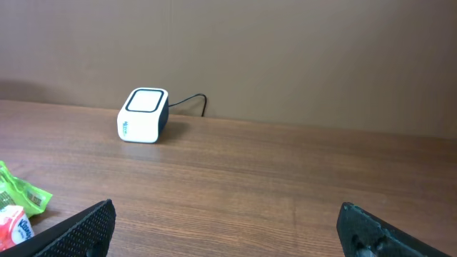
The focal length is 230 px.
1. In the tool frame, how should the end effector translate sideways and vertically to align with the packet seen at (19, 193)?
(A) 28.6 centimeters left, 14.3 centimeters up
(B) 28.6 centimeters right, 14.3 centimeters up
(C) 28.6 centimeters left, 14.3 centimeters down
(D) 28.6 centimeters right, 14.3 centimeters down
(C)
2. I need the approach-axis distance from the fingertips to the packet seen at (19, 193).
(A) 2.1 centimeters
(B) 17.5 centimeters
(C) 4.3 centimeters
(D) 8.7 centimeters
(B)
